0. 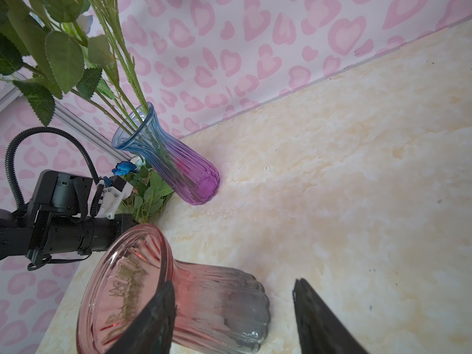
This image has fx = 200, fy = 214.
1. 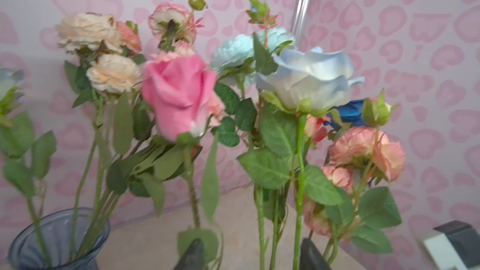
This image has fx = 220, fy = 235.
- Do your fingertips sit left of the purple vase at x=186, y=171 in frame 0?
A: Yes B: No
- B
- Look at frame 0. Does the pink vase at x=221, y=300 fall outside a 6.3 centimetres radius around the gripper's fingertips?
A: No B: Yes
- B
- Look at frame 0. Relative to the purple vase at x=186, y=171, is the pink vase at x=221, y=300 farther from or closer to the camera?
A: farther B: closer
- B
